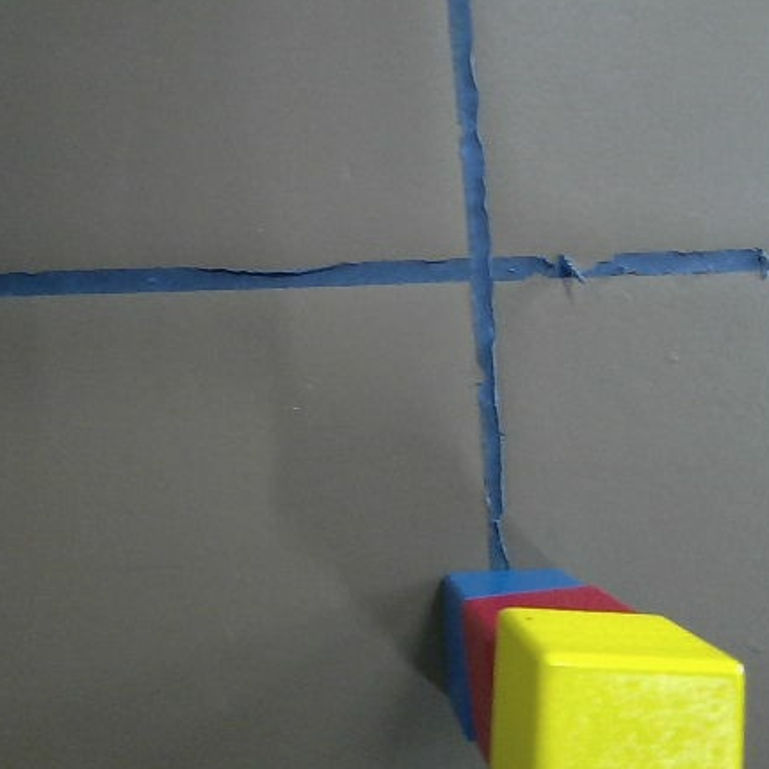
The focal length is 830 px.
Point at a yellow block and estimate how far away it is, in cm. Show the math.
Pixel: (597, 693)
Edges: (495, 691), (743, 691)
Apparent size = 743 - 495 = 248 px
Real size ≈ 6.2 cm
Distance = focal length · real size / apparent size = 830 · 6.2 / 248 = 20.8 cm
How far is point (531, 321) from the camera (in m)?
0.352
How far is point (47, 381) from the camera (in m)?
0.330
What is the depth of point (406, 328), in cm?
34.7
